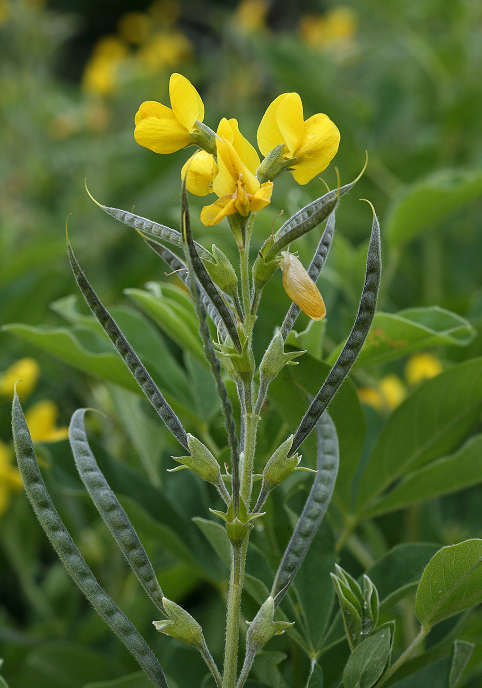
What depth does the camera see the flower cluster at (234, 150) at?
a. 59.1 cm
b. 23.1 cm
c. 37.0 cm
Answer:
b
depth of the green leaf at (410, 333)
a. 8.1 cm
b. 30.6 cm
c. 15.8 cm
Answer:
b
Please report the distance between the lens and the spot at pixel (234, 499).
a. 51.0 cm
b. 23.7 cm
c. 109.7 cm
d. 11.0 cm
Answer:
b
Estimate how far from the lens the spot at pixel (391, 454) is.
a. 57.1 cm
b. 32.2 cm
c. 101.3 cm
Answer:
b
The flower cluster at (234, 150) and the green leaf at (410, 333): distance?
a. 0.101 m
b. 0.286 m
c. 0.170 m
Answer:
a
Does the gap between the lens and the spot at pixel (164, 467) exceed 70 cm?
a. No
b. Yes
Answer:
a
